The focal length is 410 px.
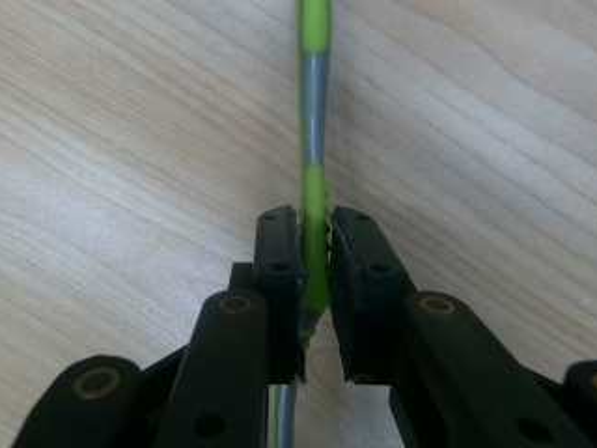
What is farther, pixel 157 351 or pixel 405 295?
pixel 157 351

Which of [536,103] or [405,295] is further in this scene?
[536,103]

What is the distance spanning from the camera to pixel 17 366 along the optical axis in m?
0.132

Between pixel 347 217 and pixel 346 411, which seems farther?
pixel 346 411

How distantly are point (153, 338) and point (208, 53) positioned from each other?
0.096 meters

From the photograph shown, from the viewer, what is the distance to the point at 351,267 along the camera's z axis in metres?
0.079

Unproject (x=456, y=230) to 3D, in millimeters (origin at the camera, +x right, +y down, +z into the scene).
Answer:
(51, 2, 135)

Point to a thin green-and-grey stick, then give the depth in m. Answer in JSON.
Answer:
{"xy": [314, 140], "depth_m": 0.097}

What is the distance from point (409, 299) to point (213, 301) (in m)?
0.035

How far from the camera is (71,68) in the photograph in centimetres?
12.7

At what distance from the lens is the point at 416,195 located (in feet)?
0.440

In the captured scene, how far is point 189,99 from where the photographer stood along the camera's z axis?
13.0 cm

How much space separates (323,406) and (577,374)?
91 mm

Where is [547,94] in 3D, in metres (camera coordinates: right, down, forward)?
(0.079, -0.041, 0.134)

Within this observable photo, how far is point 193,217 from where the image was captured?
13.2cm

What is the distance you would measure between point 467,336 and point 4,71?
154mm

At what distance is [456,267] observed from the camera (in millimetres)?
136

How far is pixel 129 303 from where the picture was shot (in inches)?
5.20
